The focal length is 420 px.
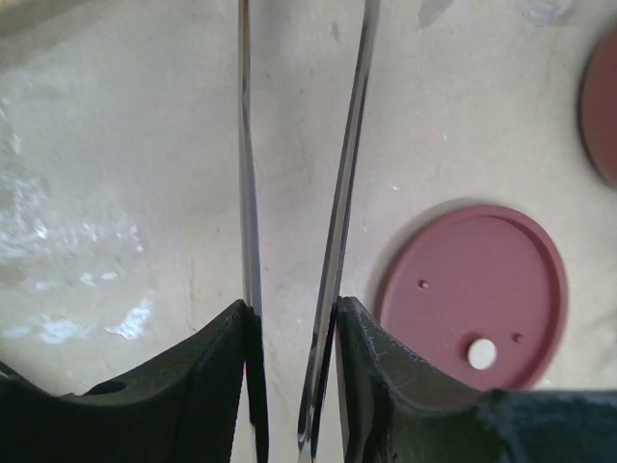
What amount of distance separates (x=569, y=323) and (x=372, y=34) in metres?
0.254

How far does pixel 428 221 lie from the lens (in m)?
0.263

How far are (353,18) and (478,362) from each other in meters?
0.231

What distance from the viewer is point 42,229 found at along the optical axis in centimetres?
20.7

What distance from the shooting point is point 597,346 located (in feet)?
1.048

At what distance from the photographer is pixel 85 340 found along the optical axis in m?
0.220

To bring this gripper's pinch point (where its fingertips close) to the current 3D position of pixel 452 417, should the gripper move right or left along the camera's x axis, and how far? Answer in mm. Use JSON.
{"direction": "right", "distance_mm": 19}

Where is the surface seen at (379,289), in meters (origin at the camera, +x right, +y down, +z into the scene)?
(0.045, 0.037, 0.261)

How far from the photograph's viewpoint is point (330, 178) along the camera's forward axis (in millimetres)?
242

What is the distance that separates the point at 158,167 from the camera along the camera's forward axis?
21.7 centimetres

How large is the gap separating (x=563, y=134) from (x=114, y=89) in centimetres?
28.3

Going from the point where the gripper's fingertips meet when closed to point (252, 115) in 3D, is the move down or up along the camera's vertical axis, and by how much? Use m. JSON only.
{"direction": "up", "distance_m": 0.088}

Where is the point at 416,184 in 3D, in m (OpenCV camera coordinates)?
(0.068, -0.029, 0.258)

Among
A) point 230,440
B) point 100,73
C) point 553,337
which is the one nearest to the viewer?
point 230,440

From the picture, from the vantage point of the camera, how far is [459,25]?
0.821 ft

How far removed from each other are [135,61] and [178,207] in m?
0.075

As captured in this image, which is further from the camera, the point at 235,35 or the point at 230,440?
the point at 235,35

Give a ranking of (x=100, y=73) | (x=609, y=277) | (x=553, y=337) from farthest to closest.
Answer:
1. (x=609, y=277)
2. (x=553, y=337)
3. (x=100, y=73)

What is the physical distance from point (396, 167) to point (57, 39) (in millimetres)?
188

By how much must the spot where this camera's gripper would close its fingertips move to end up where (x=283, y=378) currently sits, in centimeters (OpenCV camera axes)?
(-1.1, 6.4, 10.3)

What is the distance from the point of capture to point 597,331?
0.317 meters

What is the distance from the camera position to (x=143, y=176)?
0.216 metres

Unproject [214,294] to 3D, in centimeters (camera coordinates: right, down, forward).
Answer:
(-5.3, 3.5, 23.4)

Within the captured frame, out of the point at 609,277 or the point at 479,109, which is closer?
the point at 479,109

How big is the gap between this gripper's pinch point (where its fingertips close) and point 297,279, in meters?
0.097

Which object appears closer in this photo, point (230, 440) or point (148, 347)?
point (230, 440)

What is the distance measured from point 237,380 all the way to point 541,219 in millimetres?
253
